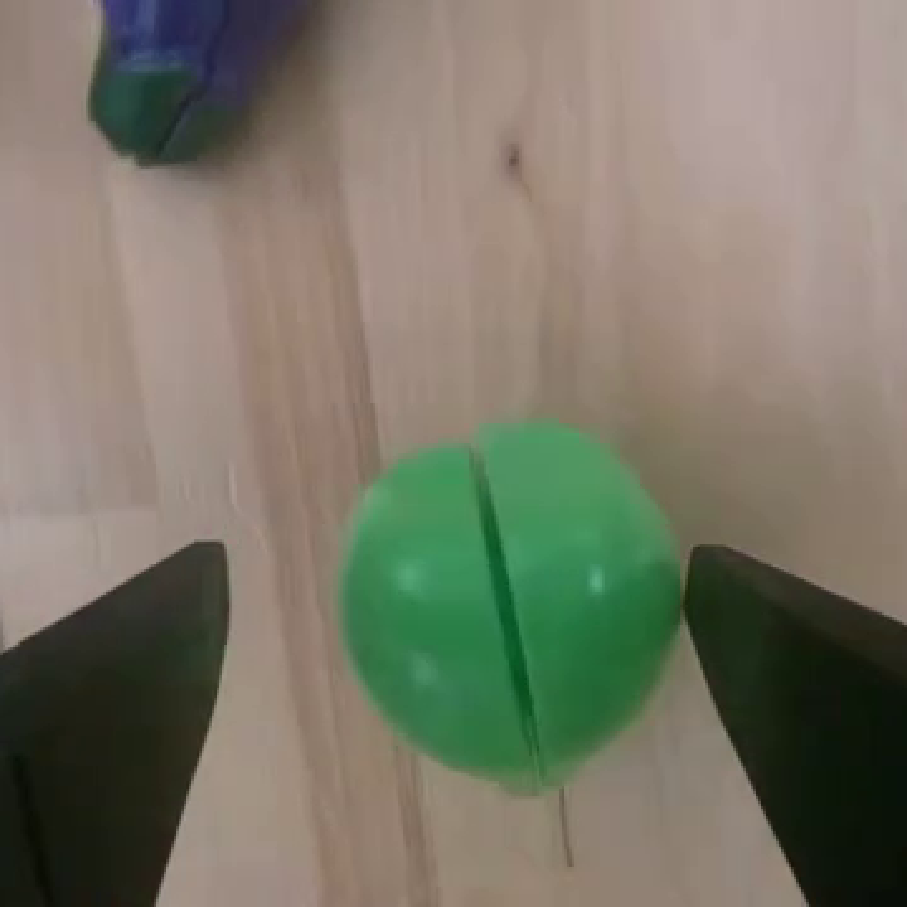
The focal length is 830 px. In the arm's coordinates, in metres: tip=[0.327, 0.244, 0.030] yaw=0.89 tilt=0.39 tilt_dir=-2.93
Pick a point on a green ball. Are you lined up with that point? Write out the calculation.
Green ball: at (512, 605)
Spot straight below the gripper: (474, 590)
Offset right in the picture ≈ 0.006 m
Offset up in the picture ≈ -0.001 m
Picture right, in the arm's axes = (cos(yaw), sin(yaw)) = (cos(0.89), sin(0.89)) = (0.629, 0.777)
Picture up, in the arm's axes = (-sin(yaw), cos(yaw)) = (-0.777, 0.629)
Move = offset right × picture right + offset up × picture up = 0.006 × (0.629, 0.777) + (-0.001) × (-0.777, 0.629) = (0.005, 0.004) m
Target = tip + move = (0.327, 0.244) + (0.005, 0.004) = (0.332, 0.248) m
Distance to move = √(0.005² + 0.004²) = 0.006 m
Lined up (within 0.02 m)? 0.006 < 0.02, so yes
